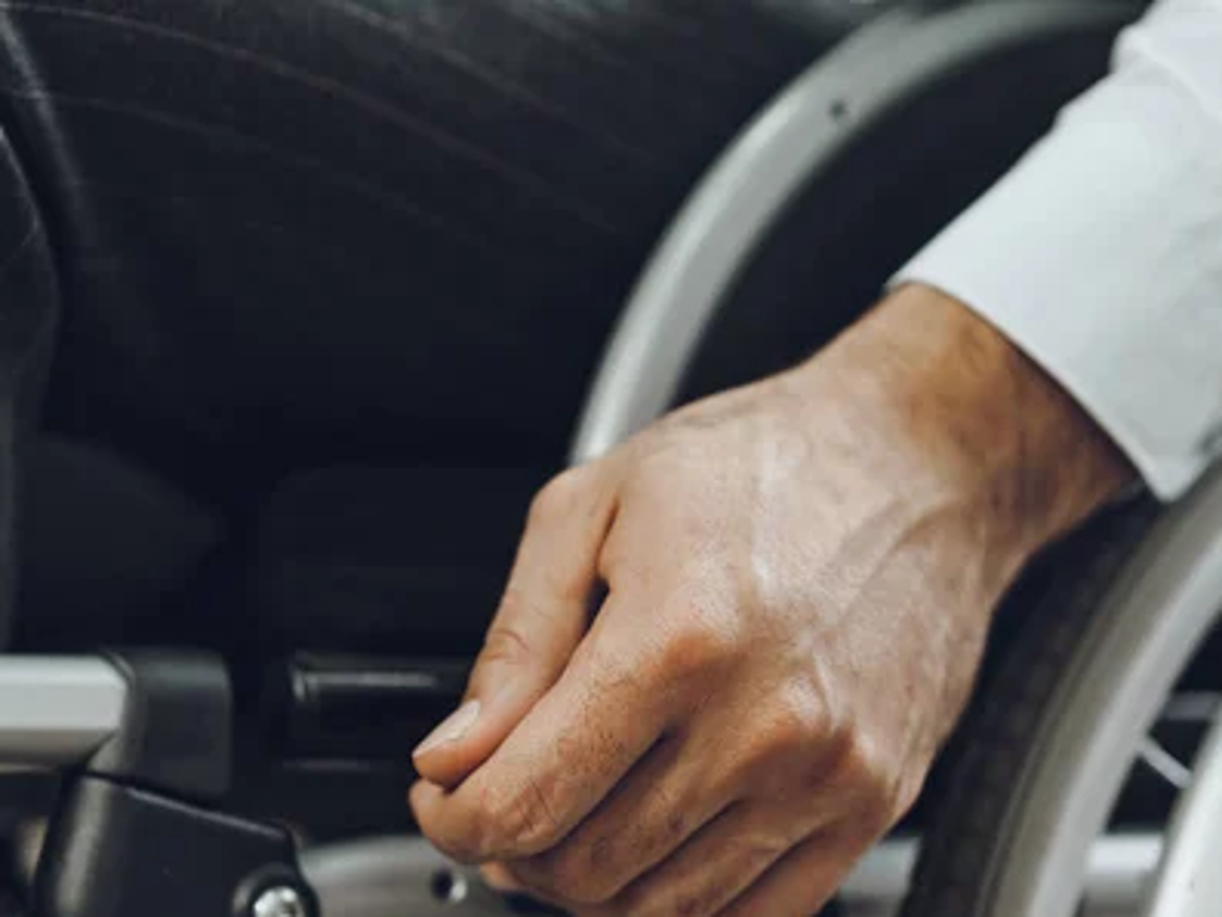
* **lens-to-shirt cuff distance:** 79 centimeters
